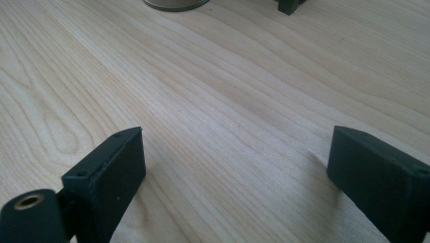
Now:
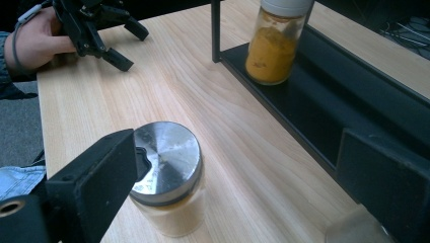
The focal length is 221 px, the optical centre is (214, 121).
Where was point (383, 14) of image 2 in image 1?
out of view
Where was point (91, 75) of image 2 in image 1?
out of view
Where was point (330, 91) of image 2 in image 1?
out of view
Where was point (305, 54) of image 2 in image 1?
out of view
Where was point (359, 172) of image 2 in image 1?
on the gripper
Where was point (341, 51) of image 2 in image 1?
out of view
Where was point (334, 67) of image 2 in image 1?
out of view
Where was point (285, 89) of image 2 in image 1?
out of view
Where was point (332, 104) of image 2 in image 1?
out of view
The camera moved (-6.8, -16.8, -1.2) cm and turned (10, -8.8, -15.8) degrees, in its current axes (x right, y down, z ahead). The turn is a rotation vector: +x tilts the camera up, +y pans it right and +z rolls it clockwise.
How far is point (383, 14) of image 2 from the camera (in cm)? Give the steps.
In image 1: out of view, so can't triangulate
Depth: about 138.2 cm
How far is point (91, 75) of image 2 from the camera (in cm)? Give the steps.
In image 1: out of view, so can't triangulate
Depth: about 36.1 cm
